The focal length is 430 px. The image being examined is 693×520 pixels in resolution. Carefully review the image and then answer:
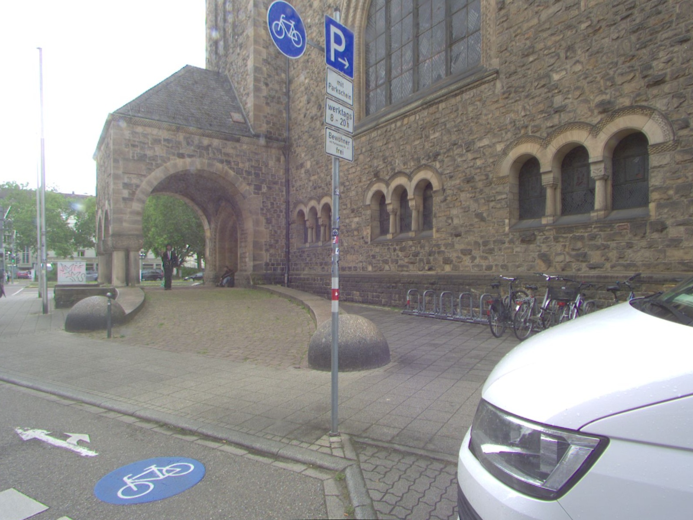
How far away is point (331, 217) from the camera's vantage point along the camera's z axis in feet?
56.5

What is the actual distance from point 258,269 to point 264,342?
10.6 metres

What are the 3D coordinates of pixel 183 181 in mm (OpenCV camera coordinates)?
(-7765, -3593, 20178)

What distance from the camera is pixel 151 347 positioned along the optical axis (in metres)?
8.04

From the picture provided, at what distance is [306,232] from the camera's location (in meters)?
18.9

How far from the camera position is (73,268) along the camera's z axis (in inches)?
1411

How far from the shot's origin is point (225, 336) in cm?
894

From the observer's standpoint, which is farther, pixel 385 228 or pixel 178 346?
pixel 385 228

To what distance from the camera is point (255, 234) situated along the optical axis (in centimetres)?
1852

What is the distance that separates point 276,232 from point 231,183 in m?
2.83

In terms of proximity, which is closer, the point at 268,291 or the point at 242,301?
the point at 242,301

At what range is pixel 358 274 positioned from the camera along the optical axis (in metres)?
14.9

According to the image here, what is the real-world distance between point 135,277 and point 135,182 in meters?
3.41

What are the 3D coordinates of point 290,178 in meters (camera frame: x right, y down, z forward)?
(-2.56, -3.55, 19.33)

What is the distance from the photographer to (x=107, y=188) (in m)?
17.2

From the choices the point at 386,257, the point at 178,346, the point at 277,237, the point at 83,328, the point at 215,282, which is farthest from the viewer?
the point at 215,282

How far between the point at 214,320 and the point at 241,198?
9.07 m

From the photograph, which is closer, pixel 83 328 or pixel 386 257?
pixel 83 328

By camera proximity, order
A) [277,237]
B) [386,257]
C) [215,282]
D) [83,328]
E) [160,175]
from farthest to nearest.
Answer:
1. [215,282]
2. [277,237]
3. [160,175]
4. [386,257]
5. [83,328]

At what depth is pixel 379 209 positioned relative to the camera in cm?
1467

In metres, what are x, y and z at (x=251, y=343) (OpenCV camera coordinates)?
(-1.85, 1.55, 8.16)

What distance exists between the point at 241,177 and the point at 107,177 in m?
5.31

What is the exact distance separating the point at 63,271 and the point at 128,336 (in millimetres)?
32642
